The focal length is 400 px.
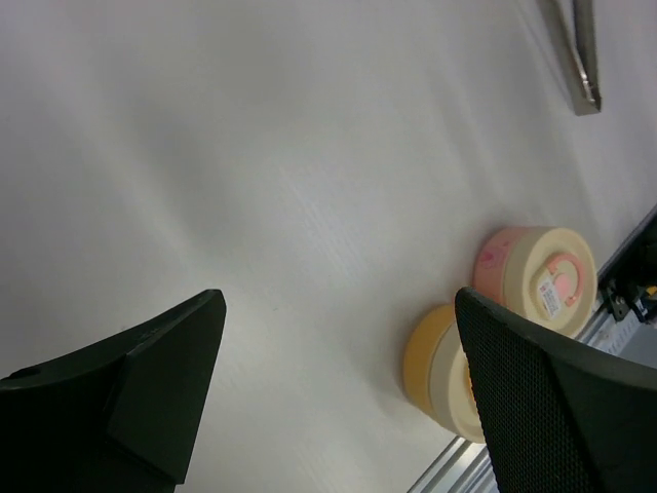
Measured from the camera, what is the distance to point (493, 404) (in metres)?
0.112

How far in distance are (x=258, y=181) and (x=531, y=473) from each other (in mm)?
262

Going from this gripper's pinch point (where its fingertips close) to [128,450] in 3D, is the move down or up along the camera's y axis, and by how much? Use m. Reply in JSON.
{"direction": "down", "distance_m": 0.024}

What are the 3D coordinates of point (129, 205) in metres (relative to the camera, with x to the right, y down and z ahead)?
(-0.137, -0.028, 0.268)

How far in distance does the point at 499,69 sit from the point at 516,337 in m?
0.409

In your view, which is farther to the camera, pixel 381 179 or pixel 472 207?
pixel 472 207

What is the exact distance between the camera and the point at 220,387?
305mm

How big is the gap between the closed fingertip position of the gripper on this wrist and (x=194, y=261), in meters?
0.174

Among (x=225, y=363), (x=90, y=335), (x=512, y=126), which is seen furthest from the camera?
(x=512, y=126)

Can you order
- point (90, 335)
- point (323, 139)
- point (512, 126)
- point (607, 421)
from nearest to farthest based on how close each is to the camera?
point (607, 421), point (90, 335), point (323, 139), point (512, 126)

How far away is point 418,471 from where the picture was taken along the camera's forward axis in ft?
1.331

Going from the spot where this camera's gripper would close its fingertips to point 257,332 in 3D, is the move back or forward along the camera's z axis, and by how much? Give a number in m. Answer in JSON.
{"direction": "forward", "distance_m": 0.167}

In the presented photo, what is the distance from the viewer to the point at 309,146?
32.6 cm

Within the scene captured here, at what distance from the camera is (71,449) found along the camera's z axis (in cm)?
6.8

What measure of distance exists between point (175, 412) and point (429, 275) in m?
0.320

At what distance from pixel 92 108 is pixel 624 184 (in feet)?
2.085

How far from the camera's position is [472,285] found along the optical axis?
424mm

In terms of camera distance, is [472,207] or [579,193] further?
[579,193]

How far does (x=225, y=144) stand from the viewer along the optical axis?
0.967 ft

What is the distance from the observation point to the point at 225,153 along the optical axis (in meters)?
0.295

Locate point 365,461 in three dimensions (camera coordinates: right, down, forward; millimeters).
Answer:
(30, 201, 374)

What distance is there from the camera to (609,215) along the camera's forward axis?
54.0 cm

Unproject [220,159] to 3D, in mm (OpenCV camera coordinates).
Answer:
(-83, -64, 294)

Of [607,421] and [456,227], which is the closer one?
[607,421]

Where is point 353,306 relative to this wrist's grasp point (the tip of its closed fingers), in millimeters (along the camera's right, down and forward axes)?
(17, 33, 207)

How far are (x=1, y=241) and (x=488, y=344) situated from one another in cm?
27.3

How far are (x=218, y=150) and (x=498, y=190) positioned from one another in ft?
0.980
